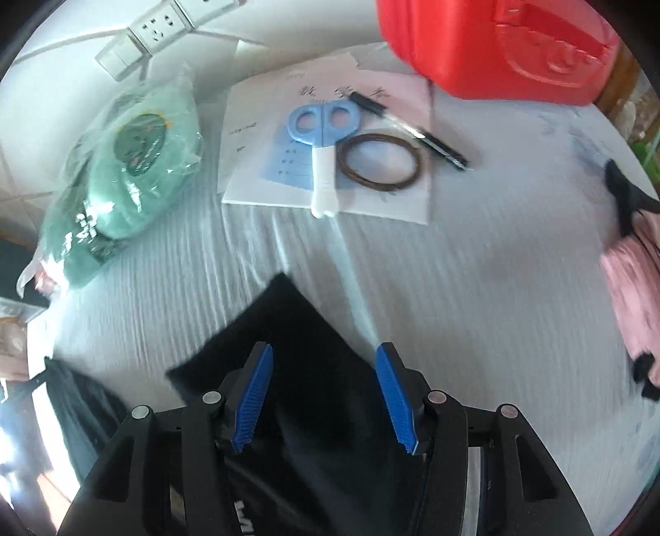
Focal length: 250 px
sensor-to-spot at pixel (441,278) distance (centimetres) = 15
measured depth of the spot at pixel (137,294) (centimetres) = 20
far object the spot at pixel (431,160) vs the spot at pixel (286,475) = spot at pixel (431,160)
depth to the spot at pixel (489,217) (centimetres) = 15
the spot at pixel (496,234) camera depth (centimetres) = 15
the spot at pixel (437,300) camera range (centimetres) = 15
